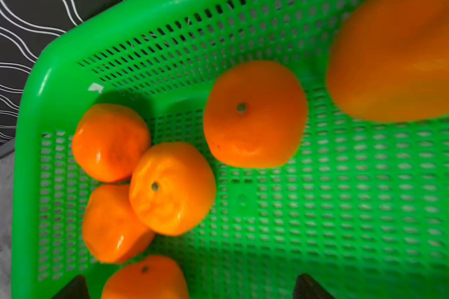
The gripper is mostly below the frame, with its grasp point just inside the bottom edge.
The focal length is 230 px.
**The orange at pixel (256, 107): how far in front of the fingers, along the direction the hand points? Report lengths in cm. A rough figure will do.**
Along the gripper's pointing direction, the orange at pixel (256, 107) lies ahead of the fingertips by 8 cm.

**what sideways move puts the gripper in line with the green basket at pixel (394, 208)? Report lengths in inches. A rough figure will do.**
Centering the tool tip on the green basket at pixel (394, 208) calls for a sideways translation of 5 in to the right.

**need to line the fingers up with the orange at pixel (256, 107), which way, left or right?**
To reach the orange at pixel (256, 107), the hand has to go right.

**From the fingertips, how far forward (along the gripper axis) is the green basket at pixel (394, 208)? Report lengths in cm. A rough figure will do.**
Projected onto the approach axis, the distance from the fingertips to the green basket at pixel (394, 208) comes to 6 cm.

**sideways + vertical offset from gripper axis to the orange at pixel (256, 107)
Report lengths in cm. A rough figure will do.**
In gripper coordinates, pointing the fingers straight at the orange at pixel (256, 107) calls for a shift of 4 cm to the right and 5 cm up.

